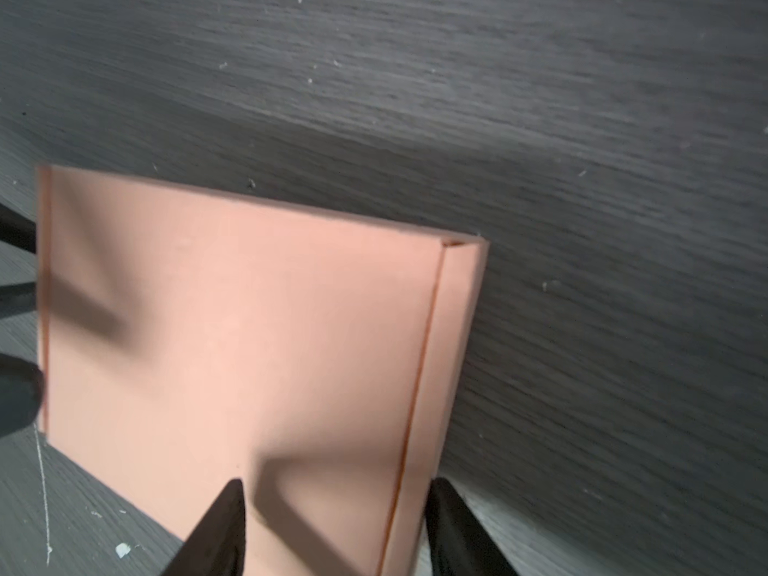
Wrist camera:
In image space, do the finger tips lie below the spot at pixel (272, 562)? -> no
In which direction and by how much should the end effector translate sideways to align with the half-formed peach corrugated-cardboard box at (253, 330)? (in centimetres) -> left 2.0 cm
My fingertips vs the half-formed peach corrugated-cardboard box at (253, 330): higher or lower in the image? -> lower
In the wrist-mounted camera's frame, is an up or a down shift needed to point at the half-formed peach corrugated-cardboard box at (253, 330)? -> up
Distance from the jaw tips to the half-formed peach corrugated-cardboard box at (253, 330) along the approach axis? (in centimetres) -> 1.8 cm
